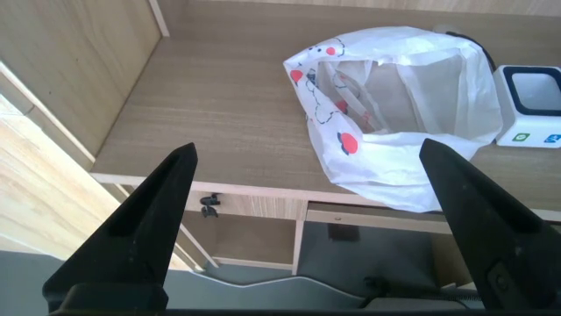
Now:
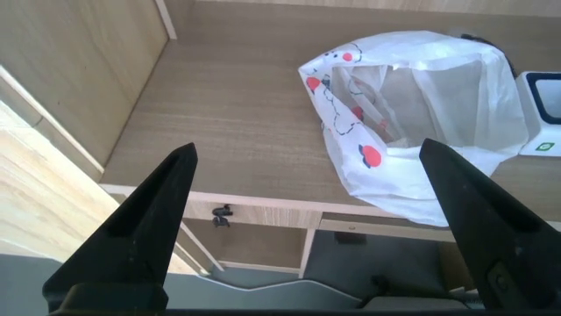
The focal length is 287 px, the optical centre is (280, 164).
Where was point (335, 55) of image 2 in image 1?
[319, 49]
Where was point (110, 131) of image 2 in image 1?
[102, 122]
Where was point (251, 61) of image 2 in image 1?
[240, 57]
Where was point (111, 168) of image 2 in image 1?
[102, 158]
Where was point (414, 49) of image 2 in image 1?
[395, 44]
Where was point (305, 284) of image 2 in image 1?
[299, 281]
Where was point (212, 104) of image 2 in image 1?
[202, 98]
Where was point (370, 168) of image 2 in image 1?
[348, 156]
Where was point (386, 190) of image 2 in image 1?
[364, 177]
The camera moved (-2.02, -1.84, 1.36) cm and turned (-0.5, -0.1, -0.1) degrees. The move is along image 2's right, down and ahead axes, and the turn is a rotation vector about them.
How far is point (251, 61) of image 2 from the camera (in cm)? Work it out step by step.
Match in image 1: (240, 57)
Lens distortion: small
With the camera's turn undone = (240, 57) rotated by (0.5, 0.1, 0.1) degrees = (241, 54)
Disparity in x = 241 - 251 = -10 px
Pixels from centre = 241 - 280 = -39 px
Depth = (focal length * move right - pixels from centre * move ahead) / disparity = (287 * (-2.02) - (-39) * 1.36) / (-10) = (-579.74 - (-53.04)) / (-10) = -526.7 / (-10) = 52.7 cm
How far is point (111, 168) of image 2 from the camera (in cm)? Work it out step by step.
Match in image 1: (102, 158)
Lens distortion: small
With the camera's turn undone = (102, 158) rotated by (0.5, 0.1, 0.1) degrees = (103, 155)
Disparity in y = 155 - 168 = -13 px
Pixels from centre = 155 - 164 = -9 px
Depth = (focal length * move down - pixels from centre * move ahead) / disparity = (287 * (-1.84) - (-9) * 1.36) / (-13) = (-528.08 - (-12.24)) / (-13) = -515.84 / (-13) = 39.7 cm
